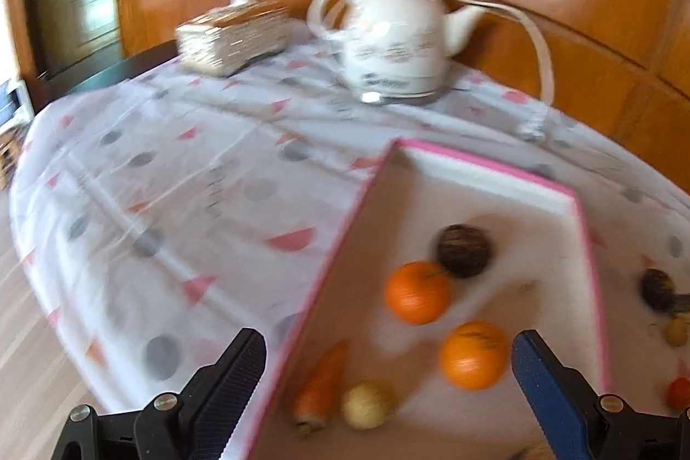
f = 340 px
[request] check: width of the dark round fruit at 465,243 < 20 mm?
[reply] no
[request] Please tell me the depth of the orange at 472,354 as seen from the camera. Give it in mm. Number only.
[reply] 171
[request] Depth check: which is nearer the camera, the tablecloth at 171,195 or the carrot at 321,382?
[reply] carrot
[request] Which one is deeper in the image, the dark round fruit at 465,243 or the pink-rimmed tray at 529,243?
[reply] pink-rimmed tray
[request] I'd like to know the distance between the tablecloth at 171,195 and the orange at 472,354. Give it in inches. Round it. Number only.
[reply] 11
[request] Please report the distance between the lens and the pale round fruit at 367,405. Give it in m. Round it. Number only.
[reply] 0.16
